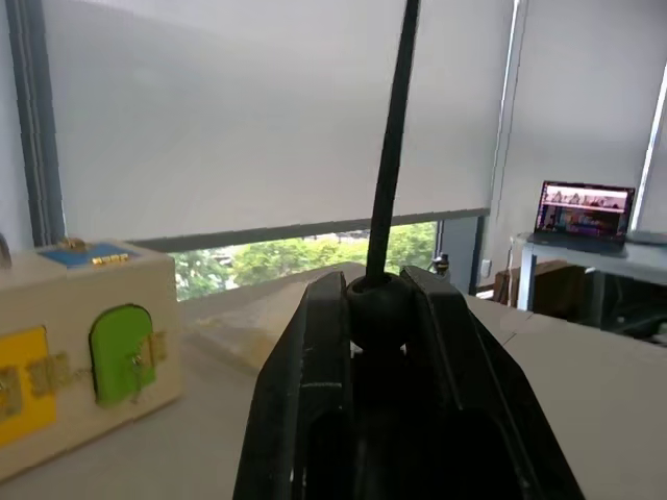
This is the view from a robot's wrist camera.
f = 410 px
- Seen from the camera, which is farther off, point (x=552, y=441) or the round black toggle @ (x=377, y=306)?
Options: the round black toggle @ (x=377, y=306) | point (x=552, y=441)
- the round black toggle @ (x=377, y=306)
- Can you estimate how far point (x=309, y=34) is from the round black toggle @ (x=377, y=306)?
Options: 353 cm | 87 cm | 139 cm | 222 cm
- 87 cm
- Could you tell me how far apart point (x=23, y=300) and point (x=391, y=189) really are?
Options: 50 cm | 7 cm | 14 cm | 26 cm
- 26 cm
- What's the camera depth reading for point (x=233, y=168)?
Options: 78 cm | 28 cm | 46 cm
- 78 cm
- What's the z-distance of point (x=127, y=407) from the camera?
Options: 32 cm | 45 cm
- 32 cm
